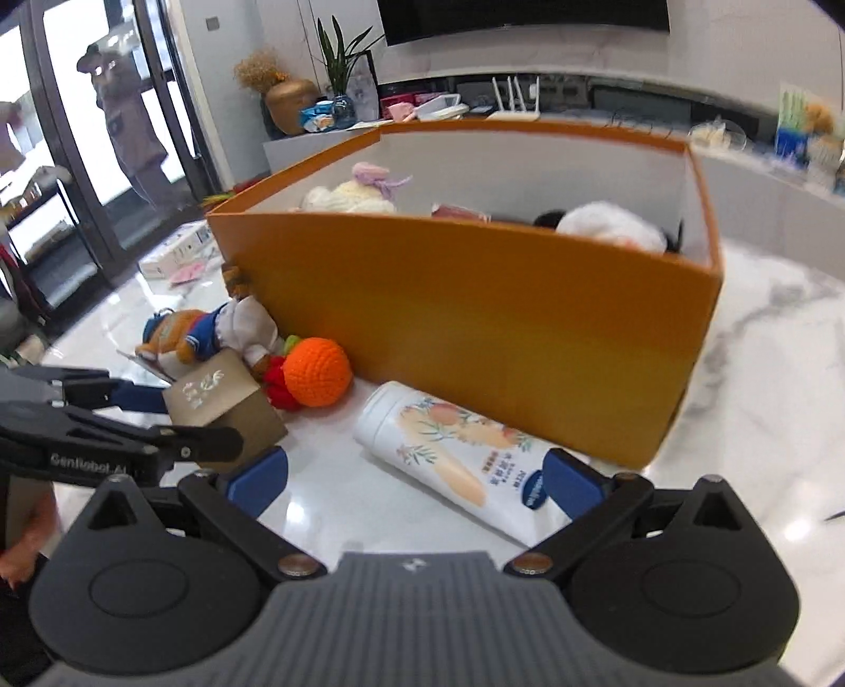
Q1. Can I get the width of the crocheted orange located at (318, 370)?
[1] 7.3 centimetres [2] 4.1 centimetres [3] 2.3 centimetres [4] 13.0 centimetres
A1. [2] 4.1 centimetres

